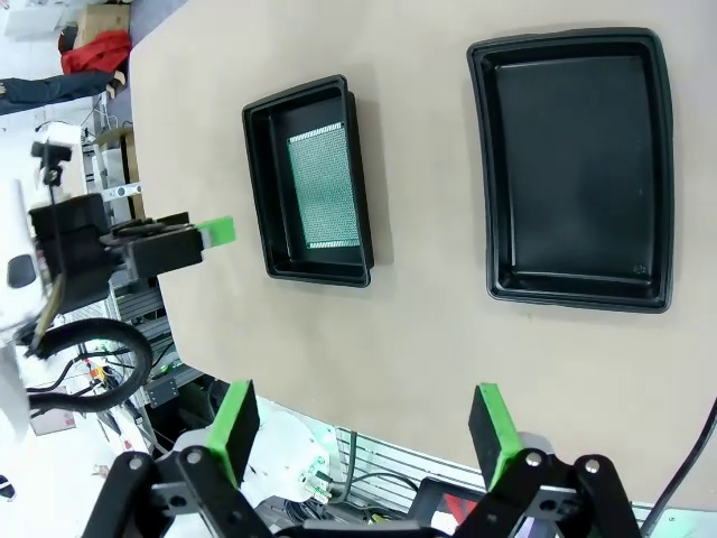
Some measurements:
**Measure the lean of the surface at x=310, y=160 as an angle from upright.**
89 degrees

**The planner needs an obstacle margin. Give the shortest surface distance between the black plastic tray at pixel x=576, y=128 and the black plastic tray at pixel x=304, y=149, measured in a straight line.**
0.11 metres

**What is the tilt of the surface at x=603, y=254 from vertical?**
89 degrees

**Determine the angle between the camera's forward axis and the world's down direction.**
39 degrees

